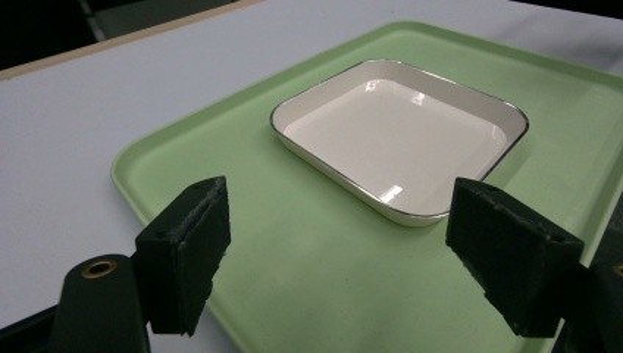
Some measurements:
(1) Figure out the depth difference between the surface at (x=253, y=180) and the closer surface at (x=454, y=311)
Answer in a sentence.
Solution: Subtracting the depth of the surface at (x=454, y=311) from that of the surface at (x=253, y=180) gives 2.7 inches.
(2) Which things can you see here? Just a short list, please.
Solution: White dish, green tray, pale table, black gripper fingers
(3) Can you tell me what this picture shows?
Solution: An empty, shallow cream-white dish with a dark rim sits on a light green tray on a pale table, with two black gripper fingers in the foreground.
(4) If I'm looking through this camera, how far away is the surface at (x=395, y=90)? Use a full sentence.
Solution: The camera's distance to the surface at (x=395, y=90) comes out to 12.0 inches.
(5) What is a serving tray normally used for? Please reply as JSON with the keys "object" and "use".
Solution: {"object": "serving tray", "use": "carrying and holding food, dishes or other small items"}
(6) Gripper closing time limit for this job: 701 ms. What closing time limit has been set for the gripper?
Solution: The gripper's closing time limit is set to 701 ms.
